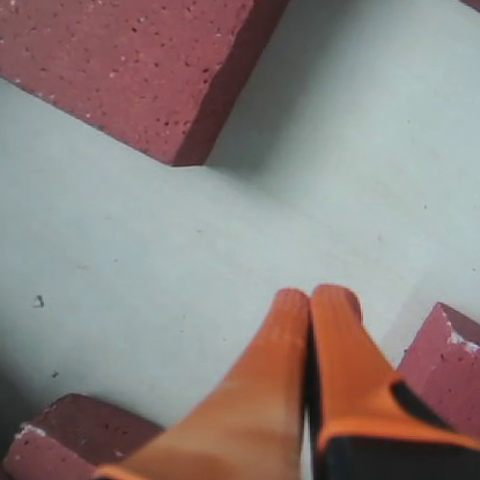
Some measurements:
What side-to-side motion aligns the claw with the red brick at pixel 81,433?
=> 97 millimetres left
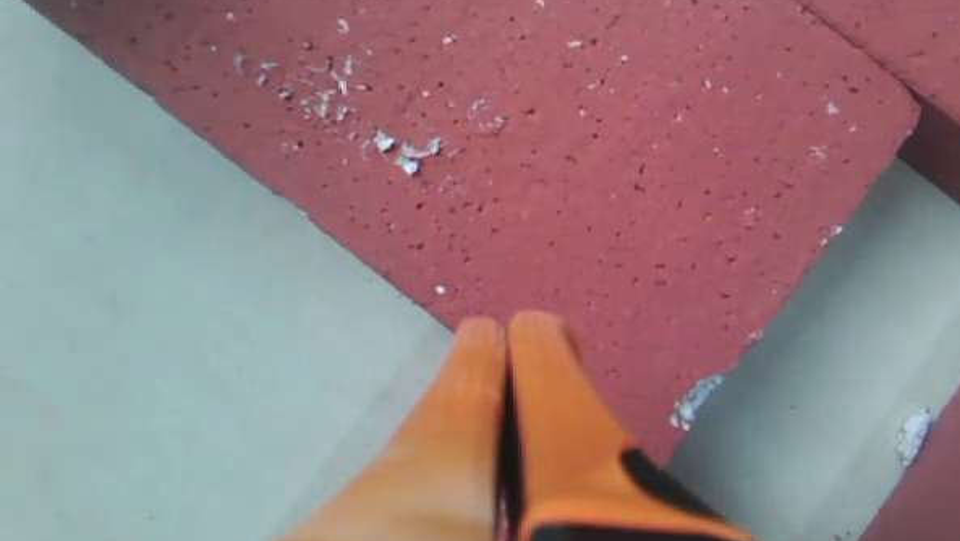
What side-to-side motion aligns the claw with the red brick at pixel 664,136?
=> 39 millimetres right
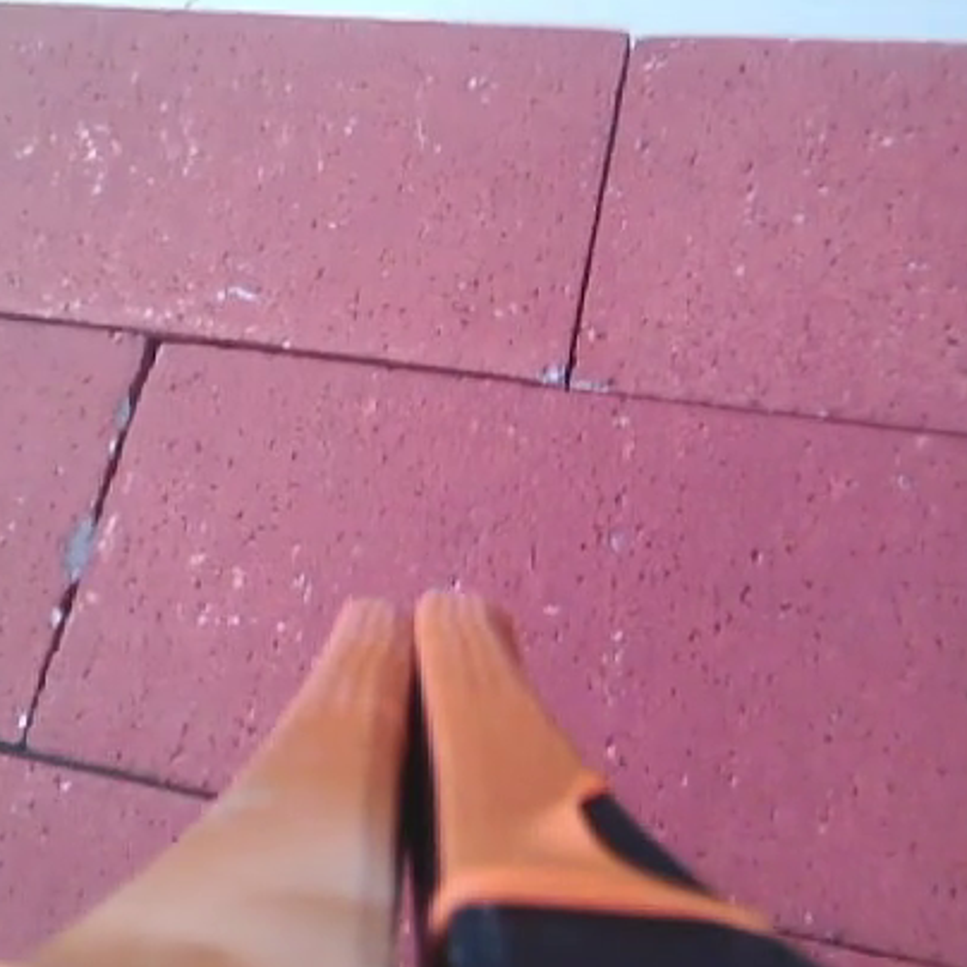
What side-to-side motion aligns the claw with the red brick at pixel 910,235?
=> 132 millimetres right
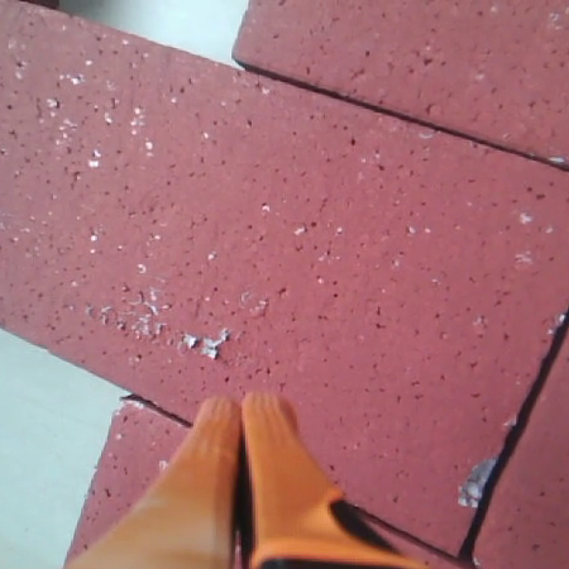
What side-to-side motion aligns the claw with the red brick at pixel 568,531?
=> 93 millimetres right
